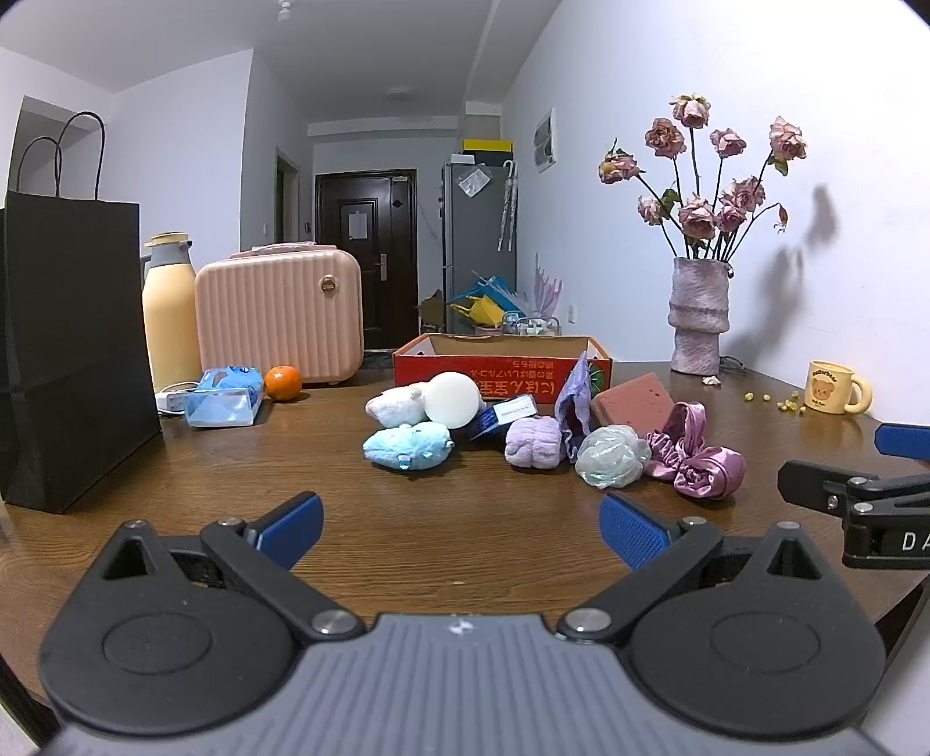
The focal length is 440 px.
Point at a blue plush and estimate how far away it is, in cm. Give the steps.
Position in the image: (424, 445)
Opposite edges: (363, 453), (453, 442)
Span in the image = sqrt((453 - 363)^2 + (453 - 442)^2) = 91 px
Actual span: about 9.3 cm
Depth = focal length * actual span / span in the image = 440 * 9.3 / 91 = 45.0 cm
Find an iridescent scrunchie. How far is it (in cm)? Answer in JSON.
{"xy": [702, 471], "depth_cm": 34.7}
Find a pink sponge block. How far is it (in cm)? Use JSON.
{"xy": [640, 402], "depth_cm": 47.0}
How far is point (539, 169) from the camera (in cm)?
248.5
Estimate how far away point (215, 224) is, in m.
2.491
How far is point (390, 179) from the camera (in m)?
4.612
